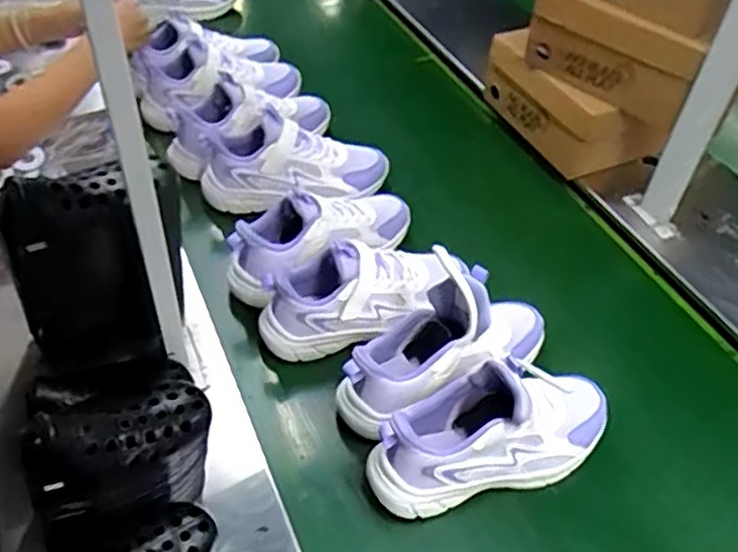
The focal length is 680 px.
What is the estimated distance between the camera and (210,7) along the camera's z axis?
135.3 cm

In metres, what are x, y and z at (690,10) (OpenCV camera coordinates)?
(0.373, -0.308, 0.793)

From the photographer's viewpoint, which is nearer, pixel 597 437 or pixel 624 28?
pixel 597 437

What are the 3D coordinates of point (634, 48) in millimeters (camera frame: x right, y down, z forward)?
(335, -287, 862)

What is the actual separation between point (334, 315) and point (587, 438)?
11.50 inches

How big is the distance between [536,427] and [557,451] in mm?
45

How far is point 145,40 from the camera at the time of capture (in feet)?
3.308

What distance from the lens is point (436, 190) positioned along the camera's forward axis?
1.054m

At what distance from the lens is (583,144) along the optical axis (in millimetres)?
951

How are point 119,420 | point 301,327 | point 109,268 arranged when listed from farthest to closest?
point 301,327, point 109,268, point 119,420

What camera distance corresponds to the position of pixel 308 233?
80.2cm

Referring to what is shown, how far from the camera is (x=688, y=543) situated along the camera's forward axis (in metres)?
0.648

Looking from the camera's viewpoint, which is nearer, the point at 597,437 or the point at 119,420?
the point at 119,420

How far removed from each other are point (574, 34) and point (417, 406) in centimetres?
56.4

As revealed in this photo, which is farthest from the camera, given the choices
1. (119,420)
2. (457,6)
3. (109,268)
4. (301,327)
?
(457,6)

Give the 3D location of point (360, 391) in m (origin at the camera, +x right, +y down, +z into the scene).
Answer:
(-0.009, 0.117, 0.690)

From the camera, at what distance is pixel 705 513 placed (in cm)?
67.2

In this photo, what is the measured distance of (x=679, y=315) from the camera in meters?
0.874

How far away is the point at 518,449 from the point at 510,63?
2.012 feet

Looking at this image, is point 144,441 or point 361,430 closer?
point 144,441

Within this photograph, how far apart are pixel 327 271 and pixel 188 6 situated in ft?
2.634

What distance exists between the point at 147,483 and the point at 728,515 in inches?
21.61

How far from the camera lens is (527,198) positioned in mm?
1021
